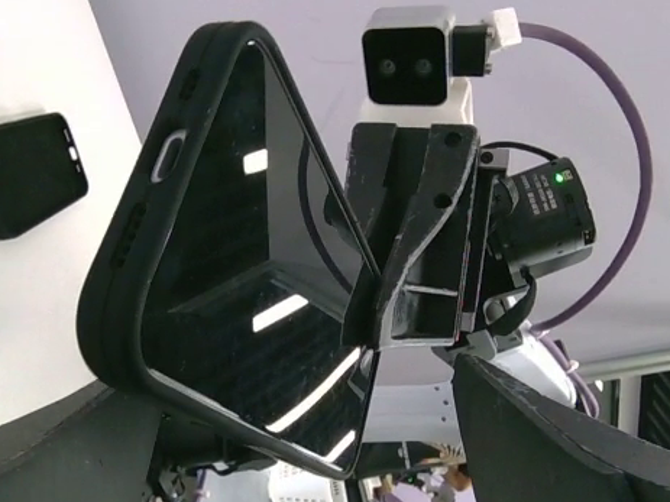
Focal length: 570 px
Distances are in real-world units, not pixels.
The estimated distance from pixel <3, 350> to pixel <343, 242> is 31.3 centimetres.
The estimated distance from pixel <453, 415> to pixel <411, 19> is 41.2 centimetres.
The estimated distance from pixel <553, 308> to pixel <287, 454> is 80.9 centimetres.
Comparing pixel <453, 415> and pixel <553, 308>, the more distant object is pixel <553, 308>.
Pixel <411, 19> sits 28.3 centimetres from the camera.
Looking at pixel <287, 454> and pixel <3, 350>, the one further back is pixel <3, 350>.
From the lens, pixel <18, 48> is about 47.4 centimetres away.
From the viewpoint of this photo, pixel <343, 242> is 16.7 centimetres away.
